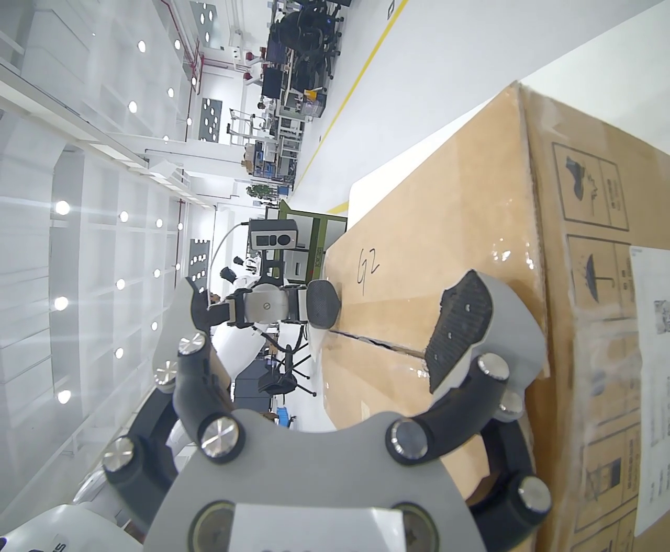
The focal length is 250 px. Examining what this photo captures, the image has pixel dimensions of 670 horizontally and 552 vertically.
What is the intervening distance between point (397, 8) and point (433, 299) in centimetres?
293.1

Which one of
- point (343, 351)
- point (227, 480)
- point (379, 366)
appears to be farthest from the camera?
point (343, 351)

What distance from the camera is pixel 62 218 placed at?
11.655ft

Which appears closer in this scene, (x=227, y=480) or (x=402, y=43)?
(x=227, y=480)

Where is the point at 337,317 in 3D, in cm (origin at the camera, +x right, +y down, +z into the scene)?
(1.3, 6.1, 30.8)

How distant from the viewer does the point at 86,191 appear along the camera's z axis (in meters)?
3.917

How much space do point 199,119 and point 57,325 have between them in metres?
5.182

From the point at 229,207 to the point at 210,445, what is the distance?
21.899ft

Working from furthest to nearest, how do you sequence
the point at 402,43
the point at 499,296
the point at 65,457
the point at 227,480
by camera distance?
the point at 65,457 > the point at 402,43 > the point at 499,296 > the point at 227,480

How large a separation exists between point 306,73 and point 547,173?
4.797 meters

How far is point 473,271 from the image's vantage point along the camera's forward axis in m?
0.086

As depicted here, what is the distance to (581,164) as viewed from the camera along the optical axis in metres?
0.093

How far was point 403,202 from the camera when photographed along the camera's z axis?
17.1 centimetres

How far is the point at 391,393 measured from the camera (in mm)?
182

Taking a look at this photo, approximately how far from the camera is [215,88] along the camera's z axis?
5749 millimetres

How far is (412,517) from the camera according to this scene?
43 millimetres

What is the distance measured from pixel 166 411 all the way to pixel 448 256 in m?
0.134

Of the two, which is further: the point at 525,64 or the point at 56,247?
the point at 56,247

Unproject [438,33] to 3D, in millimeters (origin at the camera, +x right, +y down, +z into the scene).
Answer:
(692, -1450, 1405)

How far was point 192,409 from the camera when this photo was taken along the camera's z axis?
6.3cm

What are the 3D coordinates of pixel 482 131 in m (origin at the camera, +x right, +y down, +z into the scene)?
(0.069, -0.060, 0.104)

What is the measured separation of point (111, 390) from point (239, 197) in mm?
4689
